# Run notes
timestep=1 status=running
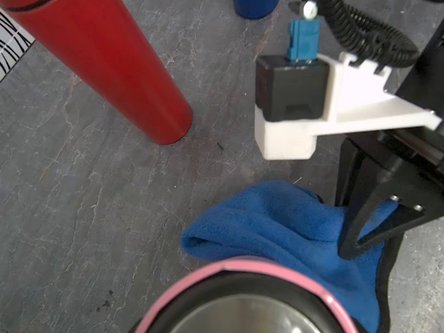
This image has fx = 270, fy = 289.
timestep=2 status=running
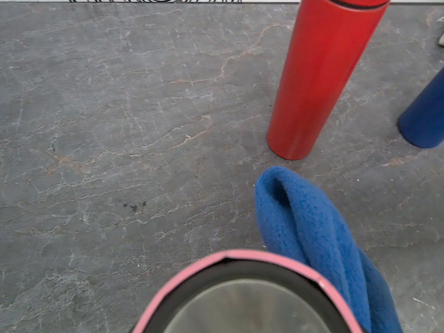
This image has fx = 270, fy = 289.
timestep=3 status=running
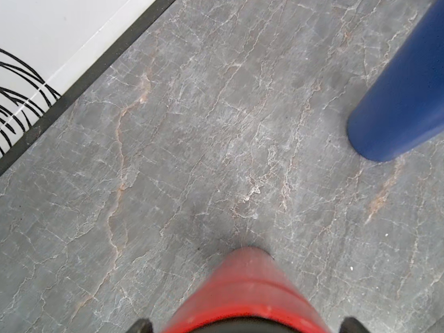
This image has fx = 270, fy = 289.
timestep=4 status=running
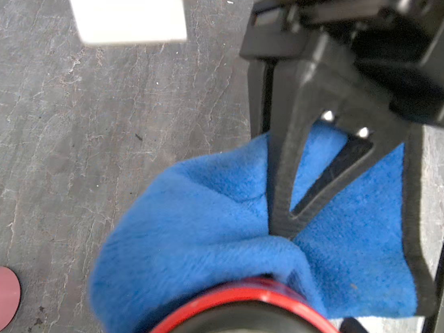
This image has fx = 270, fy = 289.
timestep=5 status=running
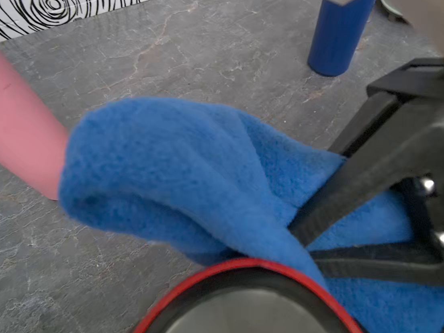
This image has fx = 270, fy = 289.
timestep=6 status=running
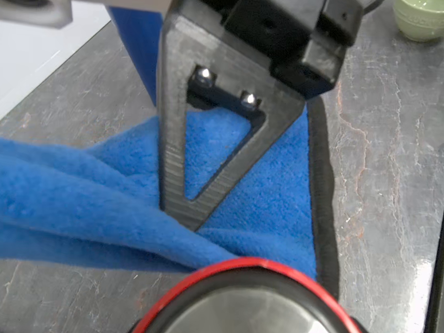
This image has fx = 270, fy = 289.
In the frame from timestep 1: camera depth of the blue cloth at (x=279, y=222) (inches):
8.4
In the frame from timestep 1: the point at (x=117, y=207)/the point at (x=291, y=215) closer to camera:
point at (x=291, y=215)
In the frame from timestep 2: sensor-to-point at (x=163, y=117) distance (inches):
14.8
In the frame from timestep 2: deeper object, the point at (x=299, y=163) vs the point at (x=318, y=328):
point at (x=299, y=163)
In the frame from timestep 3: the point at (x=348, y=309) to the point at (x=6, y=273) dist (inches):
14.3
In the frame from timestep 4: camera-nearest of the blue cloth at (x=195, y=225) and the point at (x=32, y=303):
blue cloth at (x=195, y=225)
